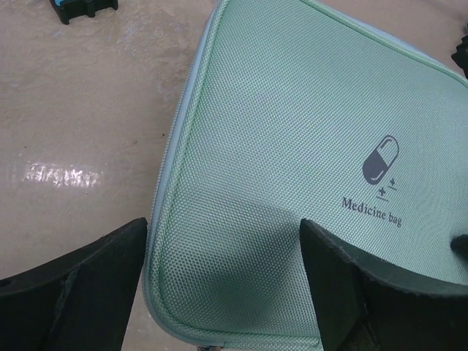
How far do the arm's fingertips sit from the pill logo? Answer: 108 mm
